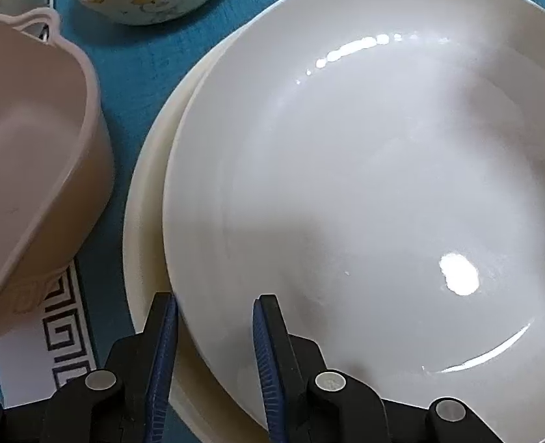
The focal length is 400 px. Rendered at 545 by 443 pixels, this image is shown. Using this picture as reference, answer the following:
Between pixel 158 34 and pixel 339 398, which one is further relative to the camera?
pixel 158 34

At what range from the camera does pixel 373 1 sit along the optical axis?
15.6 centimetres

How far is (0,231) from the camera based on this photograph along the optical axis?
0.20m

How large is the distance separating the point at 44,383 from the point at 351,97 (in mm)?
201

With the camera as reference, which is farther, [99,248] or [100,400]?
[99,248]

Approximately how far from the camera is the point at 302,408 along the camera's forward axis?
0.08m

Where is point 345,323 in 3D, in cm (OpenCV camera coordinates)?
(3.0, 4.0, 15.5)

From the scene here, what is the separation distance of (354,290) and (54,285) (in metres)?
0.14

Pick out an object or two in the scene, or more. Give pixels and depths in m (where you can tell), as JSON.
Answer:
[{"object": "large white plate", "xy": [404, 210], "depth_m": 0.165}, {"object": "cream plate", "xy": [150, 171]}]

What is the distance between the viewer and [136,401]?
74 mm

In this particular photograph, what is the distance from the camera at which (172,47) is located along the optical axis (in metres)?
0.23

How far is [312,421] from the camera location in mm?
73

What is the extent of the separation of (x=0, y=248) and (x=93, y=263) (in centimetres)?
7.3

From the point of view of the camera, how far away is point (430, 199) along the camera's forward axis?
6.47 inches

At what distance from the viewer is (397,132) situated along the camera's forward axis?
16.8 centimetres

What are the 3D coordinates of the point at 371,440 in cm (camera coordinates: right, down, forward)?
(1.9, 4.0, 6.4)

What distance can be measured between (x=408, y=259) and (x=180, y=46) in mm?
177

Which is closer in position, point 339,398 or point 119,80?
point 339,398
